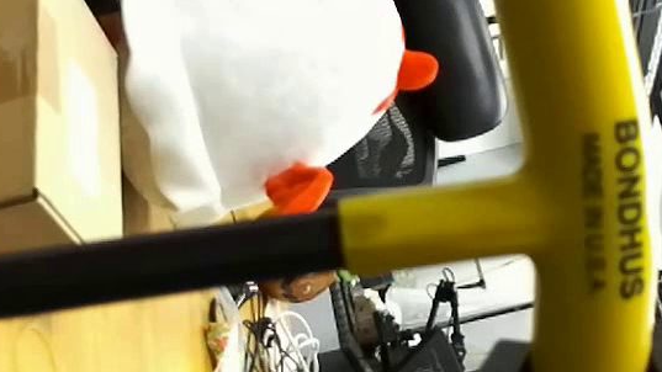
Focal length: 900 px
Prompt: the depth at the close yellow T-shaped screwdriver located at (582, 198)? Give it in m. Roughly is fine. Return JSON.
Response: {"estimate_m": 0.12}

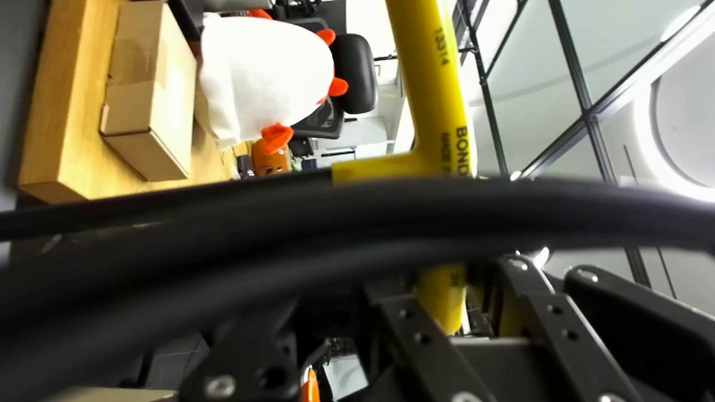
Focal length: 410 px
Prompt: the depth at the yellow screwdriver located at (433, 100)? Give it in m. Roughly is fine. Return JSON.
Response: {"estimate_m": 0.12}

